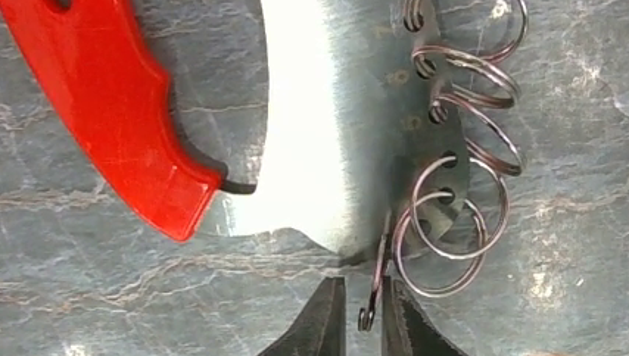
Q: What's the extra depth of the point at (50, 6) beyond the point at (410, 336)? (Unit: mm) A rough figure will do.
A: 38 millimeters.
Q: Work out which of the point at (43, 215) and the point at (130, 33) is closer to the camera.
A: The point at (130, 33).
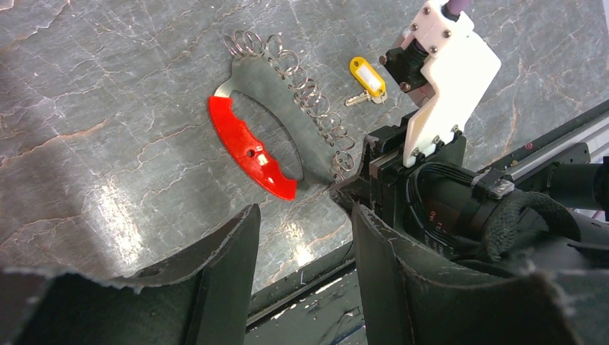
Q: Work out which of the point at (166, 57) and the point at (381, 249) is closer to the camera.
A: The point at (381, 249).
